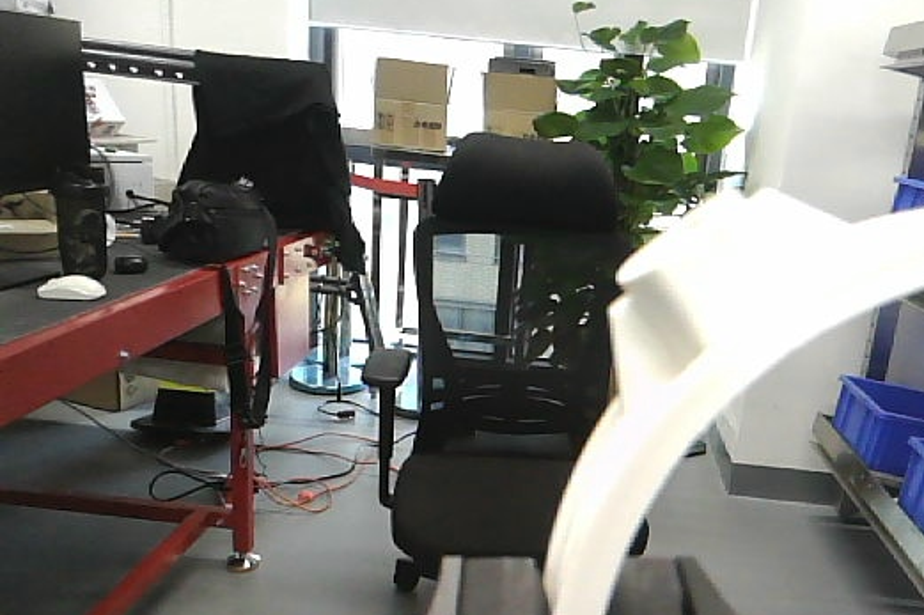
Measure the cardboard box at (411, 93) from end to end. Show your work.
True size ≈ 27.3 cm
Endpoints: (409, 148), (413, 63)
Apparent size = √((413 - 409)² + (148 - 63)²) = 85 px
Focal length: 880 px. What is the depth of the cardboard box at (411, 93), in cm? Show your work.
Distance = focal length · true size / apparent size = 880 · 27.3 / 85 = 282.6 cm
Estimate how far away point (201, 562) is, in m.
2.145
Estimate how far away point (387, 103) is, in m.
2.971
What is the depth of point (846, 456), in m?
2.274
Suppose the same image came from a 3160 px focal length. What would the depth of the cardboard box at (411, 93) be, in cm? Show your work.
Distance = focal length · true size / apparent size = 3160 · 27.3 / 85 = 1014.9 cm
